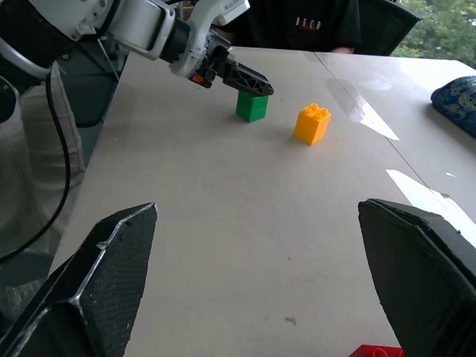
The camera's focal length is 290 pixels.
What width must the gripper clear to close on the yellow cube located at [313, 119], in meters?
0.040 metres
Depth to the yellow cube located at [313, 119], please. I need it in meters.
0.355 metres
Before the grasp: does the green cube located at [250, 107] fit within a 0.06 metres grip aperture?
yes
